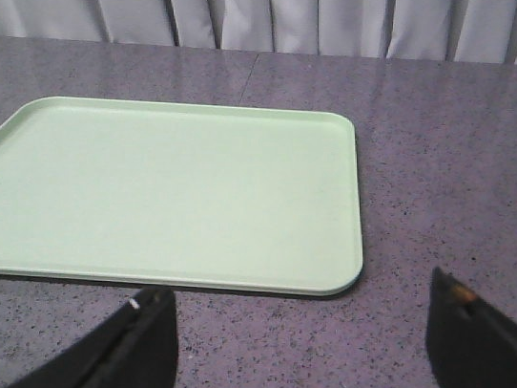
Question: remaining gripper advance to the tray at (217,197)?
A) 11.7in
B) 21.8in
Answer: A

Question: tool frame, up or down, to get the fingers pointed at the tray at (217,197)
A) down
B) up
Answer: A

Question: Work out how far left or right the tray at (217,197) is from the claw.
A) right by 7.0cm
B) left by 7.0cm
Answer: B

